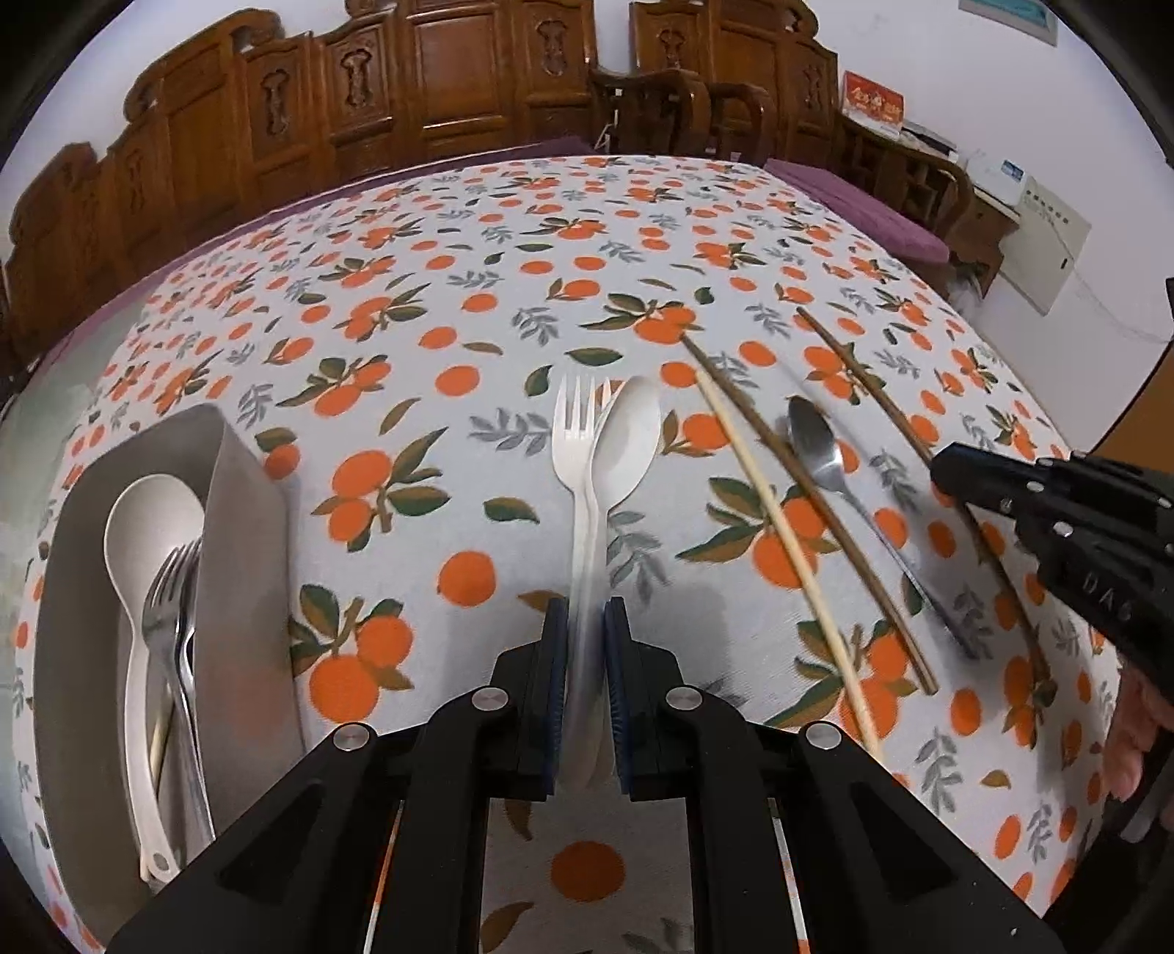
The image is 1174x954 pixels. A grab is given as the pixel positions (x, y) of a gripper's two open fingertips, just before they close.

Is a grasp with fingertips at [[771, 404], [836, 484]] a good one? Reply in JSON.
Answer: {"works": false, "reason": "slips"}

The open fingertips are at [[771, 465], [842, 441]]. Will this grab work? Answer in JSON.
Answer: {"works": true}

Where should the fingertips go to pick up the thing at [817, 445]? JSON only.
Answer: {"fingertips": [[768, 459], [840, 438]]}

